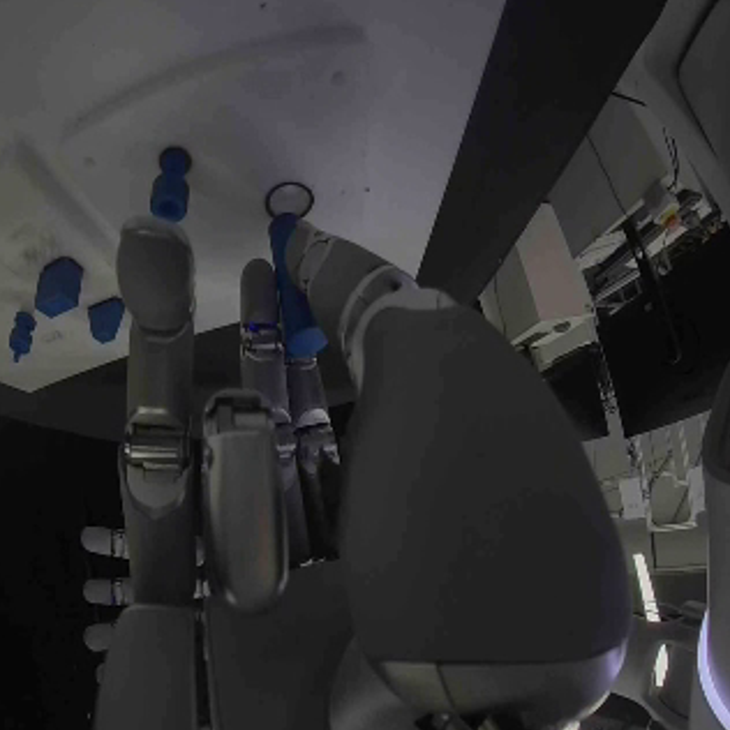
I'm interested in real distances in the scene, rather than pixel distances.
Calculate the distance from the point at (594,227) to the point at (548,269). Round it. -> 56 cm
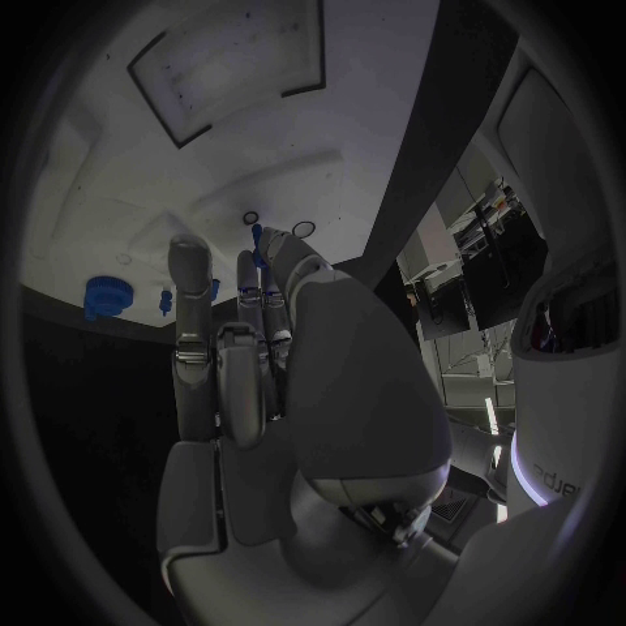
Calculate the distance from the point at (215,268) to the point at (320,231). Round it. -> 11 cm
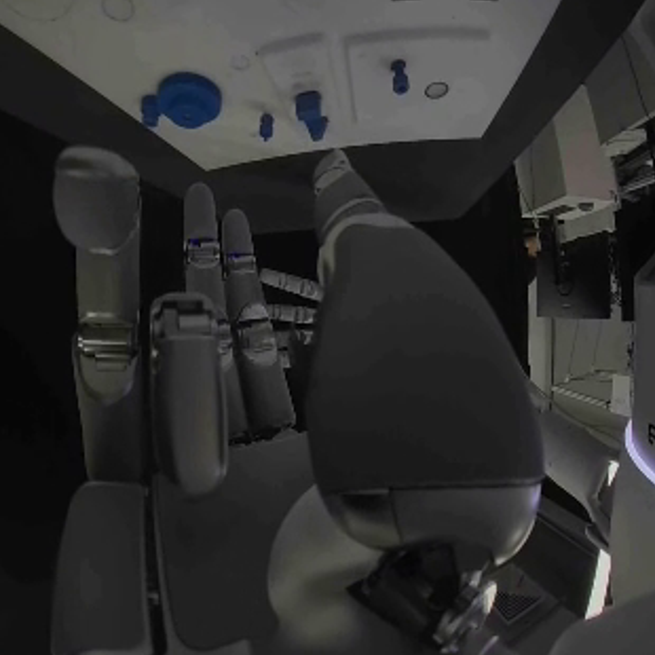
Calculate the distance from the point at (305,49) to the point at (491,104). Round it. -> 20 cm
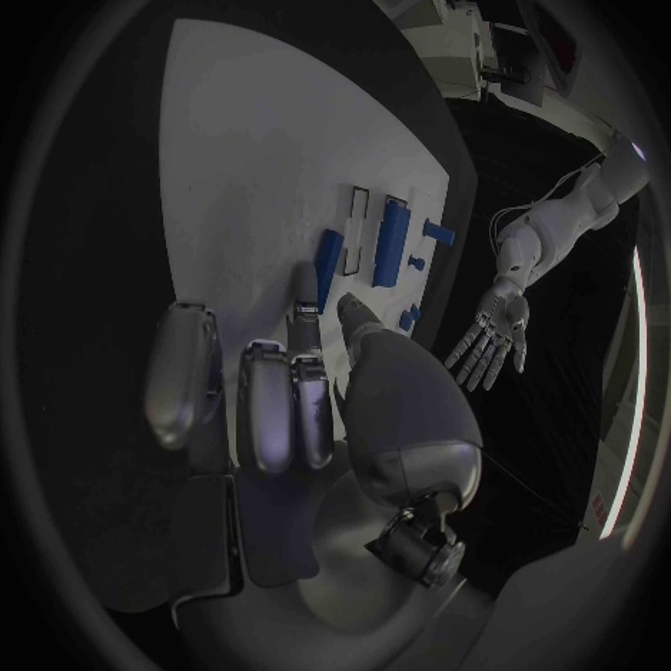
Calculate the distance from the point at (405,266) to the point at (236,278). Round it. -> 21 cm
